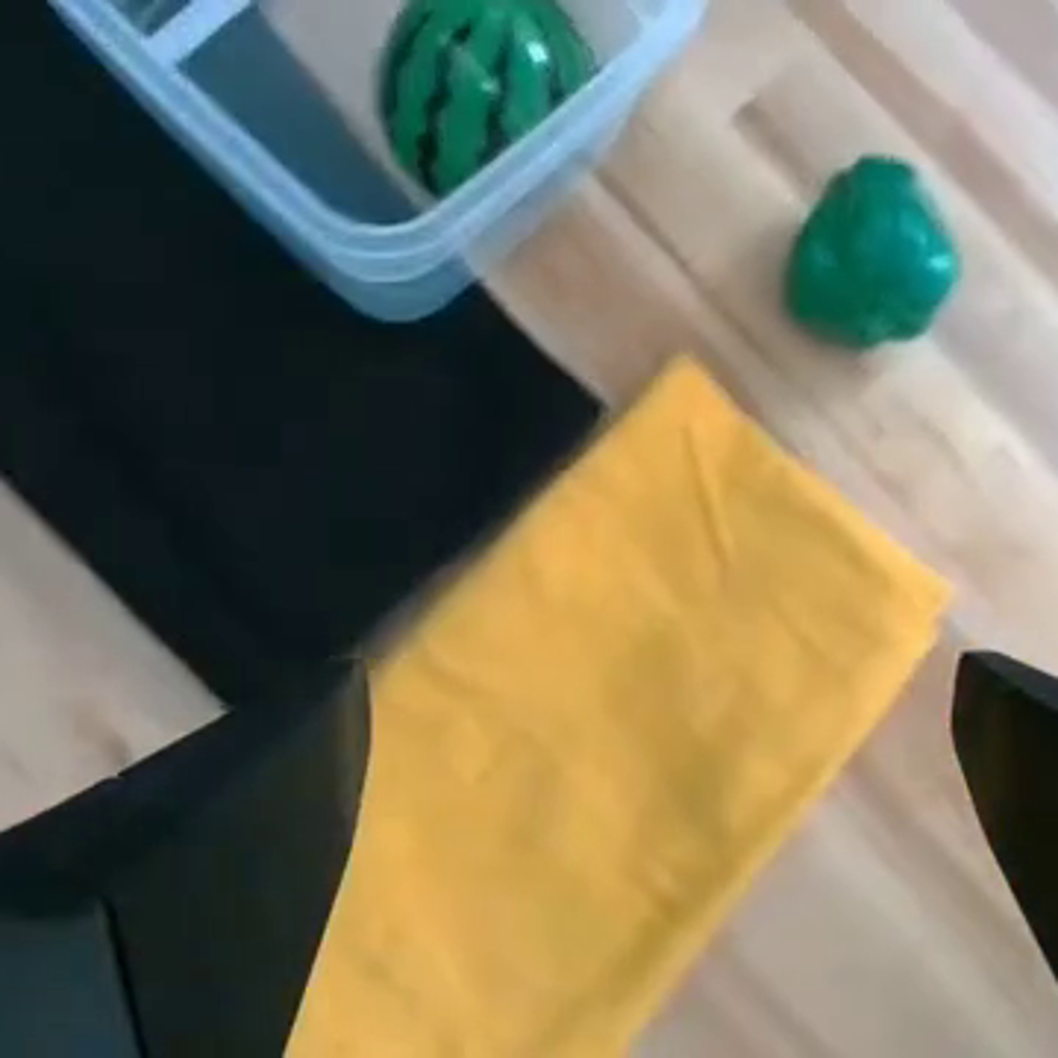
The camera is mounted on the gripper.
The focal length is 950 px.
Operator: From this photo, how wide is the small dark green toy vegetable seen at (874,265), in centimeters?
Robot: Approximately 4.5 cm.
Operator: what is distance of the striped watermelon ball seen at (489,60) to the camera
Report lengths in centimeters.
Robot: Approximately 24.2 cm.
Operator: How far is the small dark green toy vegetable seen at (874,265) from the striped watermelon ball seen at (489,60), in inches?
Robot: Approximately 4.6 in.
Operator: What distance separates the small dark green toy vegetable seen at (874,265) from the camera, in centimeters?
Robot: Approximately 26.4 cm.
